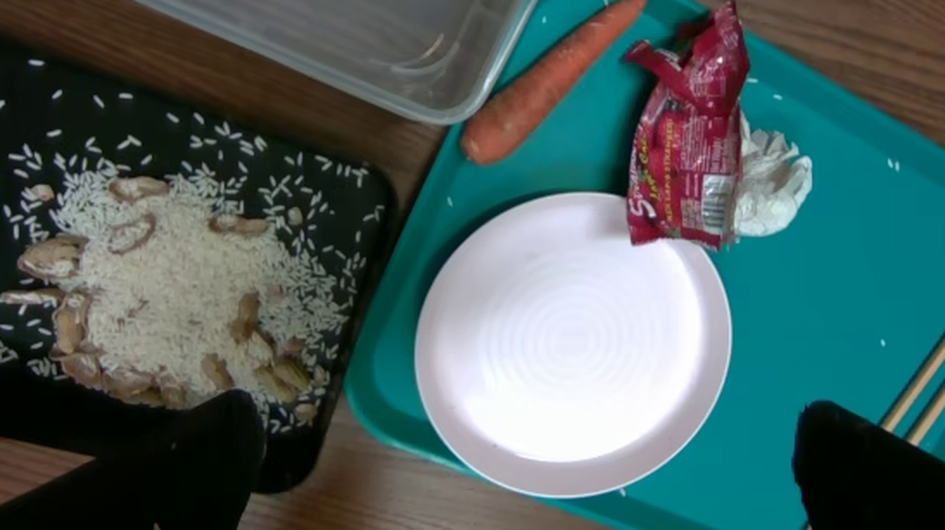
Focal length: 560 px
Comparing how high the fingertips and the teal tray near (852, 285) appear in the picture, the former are lower.
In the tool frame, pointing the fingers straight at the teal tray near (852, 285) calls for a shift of 0.214 m right and 0.127 m down.
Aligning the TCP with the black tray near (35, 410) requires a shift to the left.
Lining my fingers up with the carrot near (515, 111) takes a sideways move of 0.007 m left.
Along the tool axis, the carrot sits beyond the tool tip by 0.218 m.
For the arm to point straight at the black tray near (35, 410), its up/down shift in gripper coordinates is 0.150 m down.
